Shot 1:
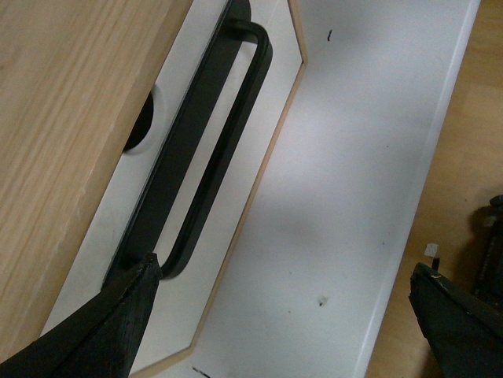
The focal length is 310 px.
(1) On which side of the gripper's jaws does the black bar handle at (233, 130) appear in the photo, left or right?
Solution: left
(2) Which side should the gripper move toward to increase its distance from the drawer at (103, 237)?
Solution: right
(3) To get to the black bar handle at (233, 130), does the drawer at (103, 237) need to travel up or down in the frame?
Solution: up
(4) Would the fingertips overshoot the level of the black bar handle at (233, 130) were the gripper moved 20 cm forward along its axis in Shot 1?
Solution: yes
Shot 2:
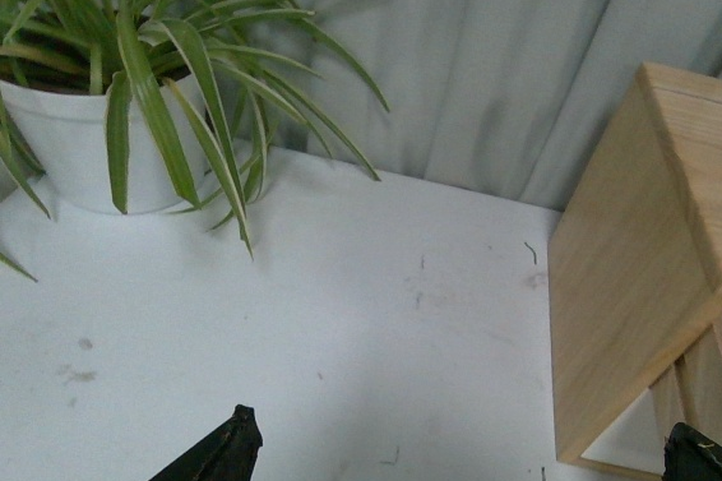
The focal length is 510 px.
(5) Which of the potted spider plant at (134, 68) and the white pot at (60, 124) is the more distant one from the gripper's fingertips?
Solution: the white pot
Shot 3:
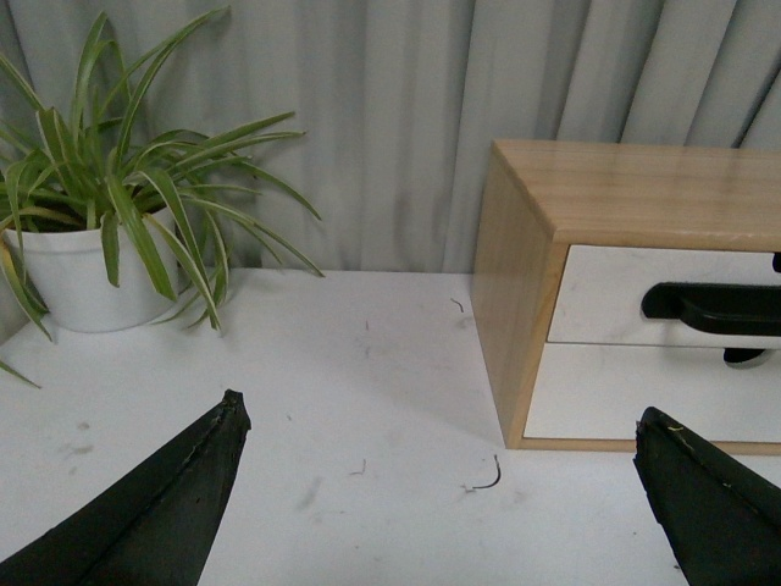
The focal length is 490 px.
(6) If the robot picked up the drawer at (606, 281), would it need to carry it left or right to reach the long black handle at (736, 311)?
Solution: right
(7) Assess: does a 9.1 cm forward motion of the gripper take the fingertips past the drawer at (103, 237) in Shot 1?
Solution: yes
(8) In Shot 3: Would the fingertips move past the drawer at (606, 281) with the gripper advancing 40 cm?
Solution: yes
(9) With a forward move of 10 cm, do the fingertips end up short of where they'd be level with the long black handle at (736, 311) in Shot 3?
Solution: yes
